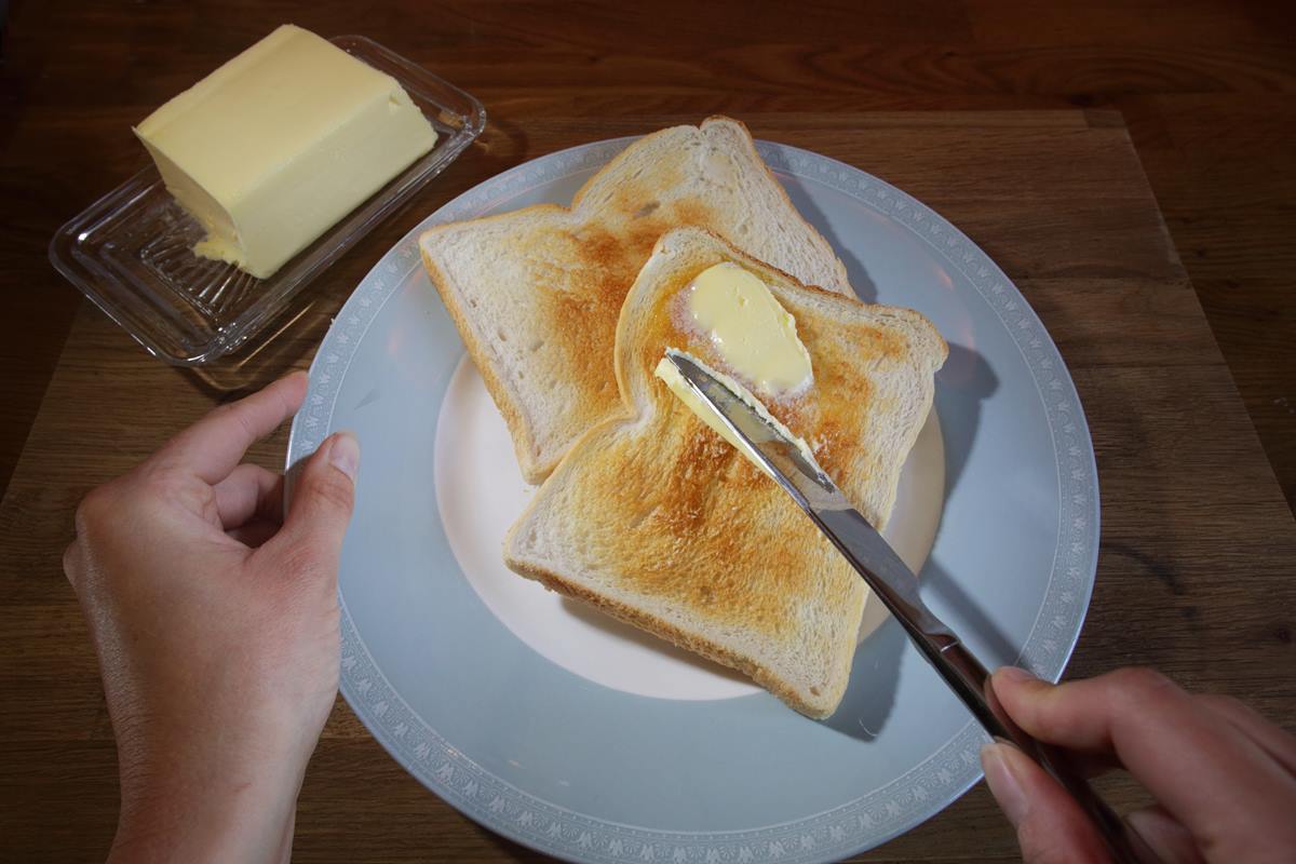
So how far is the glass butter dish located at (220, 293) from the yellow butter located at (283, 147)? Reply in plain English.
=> Just about 59 millimetres.
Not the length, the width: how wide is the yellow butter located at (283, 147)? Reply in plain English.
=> 72 millimetres or so.
